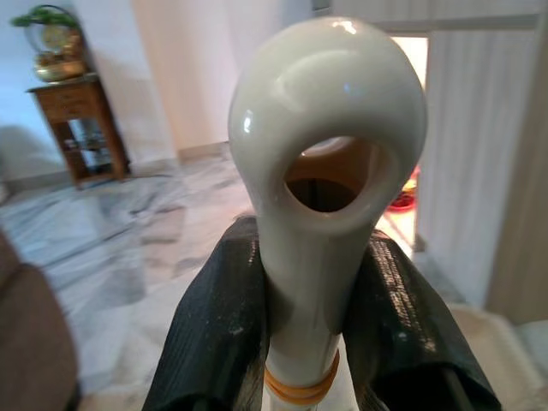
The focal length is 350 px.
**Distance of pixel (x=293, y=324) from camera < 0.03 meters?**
no

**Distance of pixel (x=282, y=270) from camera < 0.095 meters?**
yes

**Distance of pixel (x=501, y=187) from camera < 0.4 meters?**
no

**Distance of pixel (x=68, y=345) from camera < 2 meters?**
yes

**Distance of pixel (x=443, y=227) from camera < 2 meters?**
yes

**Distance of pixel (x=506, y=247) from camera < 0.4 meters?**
no

